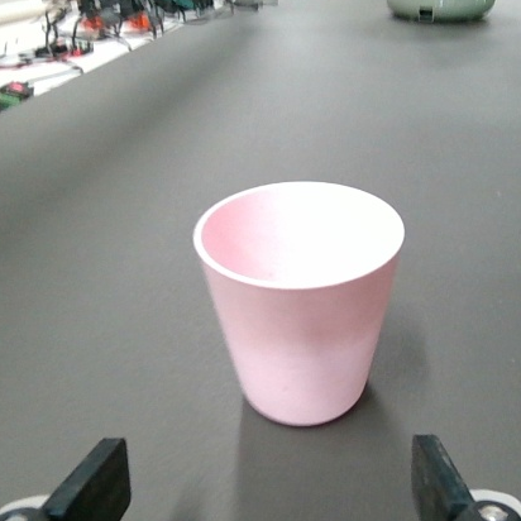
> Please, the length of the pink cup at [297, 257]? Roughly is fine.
10 centimetres
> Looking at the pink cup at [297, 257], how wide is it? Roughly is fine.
7 centimetres
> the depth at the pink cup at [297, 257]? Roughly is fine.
22 centimetres
